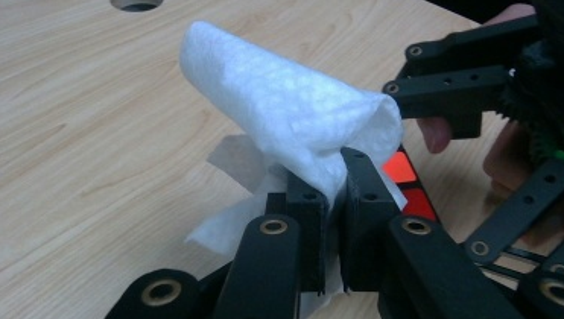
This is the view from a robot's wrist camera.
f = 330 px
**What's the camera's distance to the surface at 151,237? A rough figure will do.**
7 inches

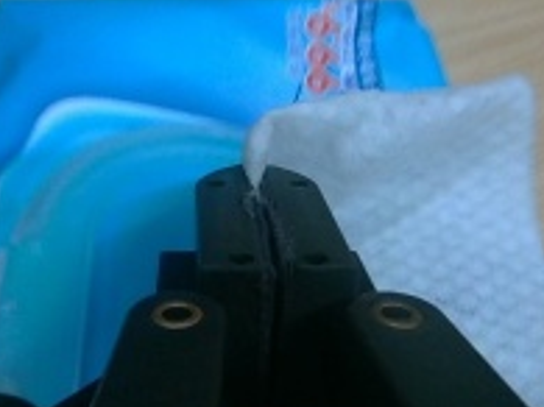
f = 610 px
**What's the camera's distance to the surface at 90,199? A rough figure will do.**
5 inches

